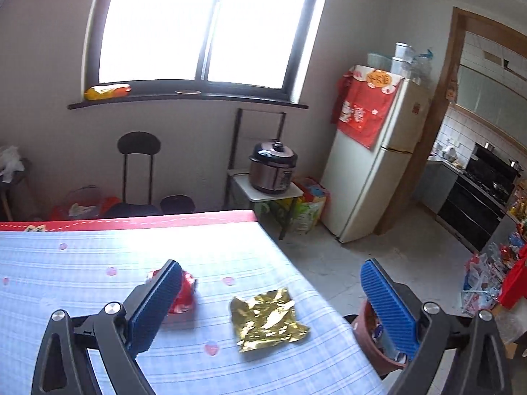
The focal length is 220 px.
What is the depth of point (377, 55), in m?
1.218
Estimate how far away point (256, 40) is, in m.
1.224
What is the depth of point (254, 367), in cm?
30.0
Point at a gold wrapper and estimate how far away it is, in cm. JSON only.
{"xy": [264, 320], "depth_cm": 37.1}
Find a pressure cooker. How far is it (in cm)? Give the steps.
Pixel: (272, 164)
Opposite edges: (263, 192), (279, 140)
Size in pixels = √((279 − 263)² + (192 − 140)²) = 54 px
True size ≈ 32.3 cm
Distance = focal length × true size ÷ size in pixels = 220 × 32.3 ÷ 54 = 131.6 cm
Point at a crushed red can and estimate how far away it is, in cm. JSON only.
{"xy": [184, 302], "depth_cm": 34.4}
